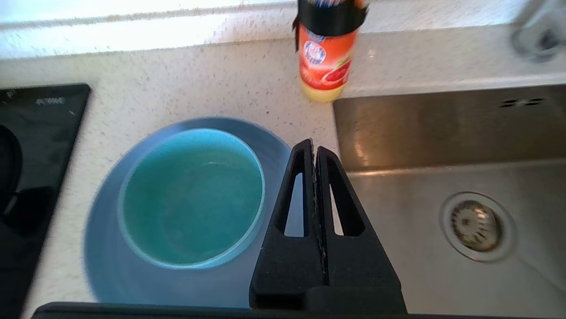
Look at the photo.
In terms of distance to the camera, between point [552, 57] and point [432, 171] the larger belongs to point [432, 171].
The distance of point [432, 171] from point [277, 36] is about 14.2 in.
The distance between the camera and point [265, 78] comes out to 13.7 in.
The z-distance from the camera to point [29, 117] is 13.1 in.
Point [277, 36] appears at a camera distance of 14.6 in.
The picture puts point [119, 96] at a depth of 13.5 in.
The z-distance from the camera to point [279, 36] is 14.7 in.
